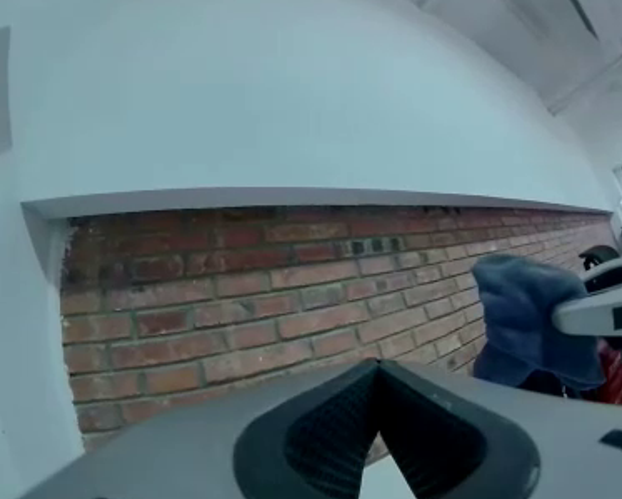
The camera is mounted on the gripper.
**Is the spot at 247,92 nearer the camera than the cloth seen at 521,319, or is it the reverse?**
cloth seen at 521,319

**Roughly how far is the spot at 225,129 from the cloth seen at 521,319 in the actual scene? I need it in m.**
0.611

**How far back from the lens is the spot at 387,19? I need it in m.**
1.038

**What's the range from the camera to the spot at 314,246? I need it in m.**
0.667

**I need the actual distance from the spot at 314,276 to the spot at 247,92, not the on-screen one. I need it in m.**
0.494

